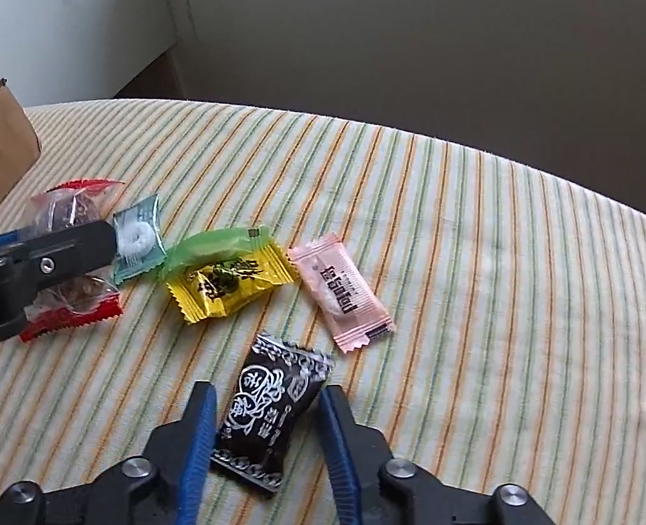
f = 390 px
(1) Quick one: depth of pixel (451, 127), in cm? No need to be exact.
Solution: 58 centimetres
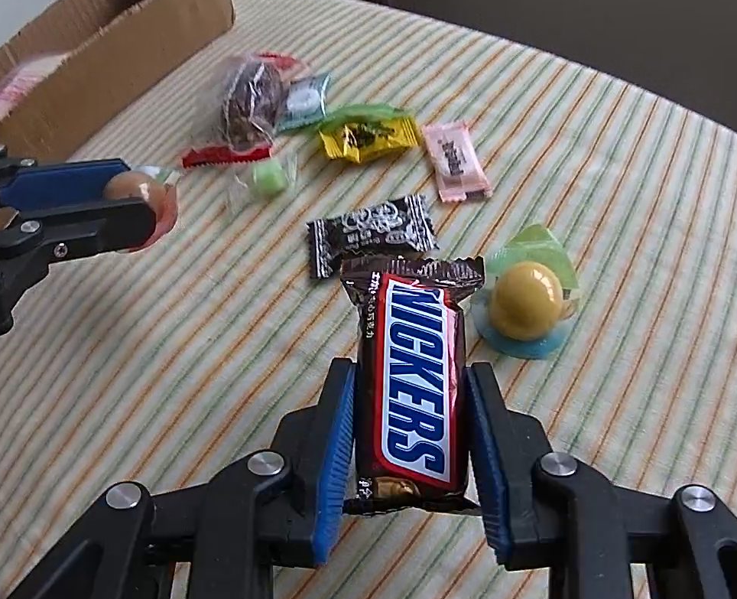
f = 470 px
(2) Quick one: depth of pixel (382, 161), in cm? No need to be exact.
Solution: 21 centimetres
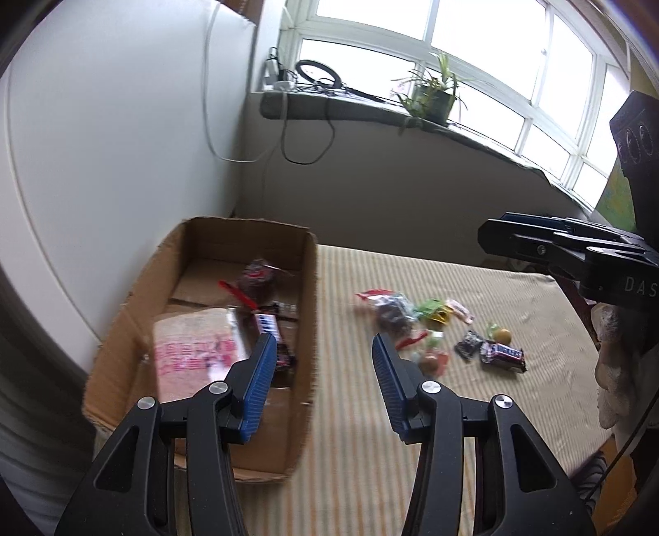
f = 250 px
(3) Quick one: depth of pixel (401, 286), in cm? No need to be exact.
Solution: 34 centimetres
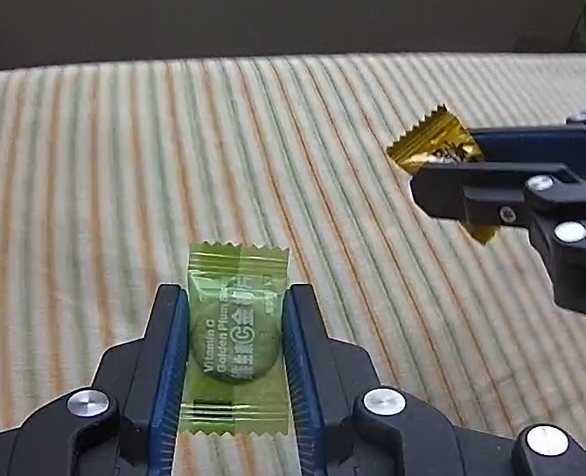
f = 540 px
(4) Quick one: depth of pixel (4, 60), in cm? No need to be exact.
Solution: 63 centimetres
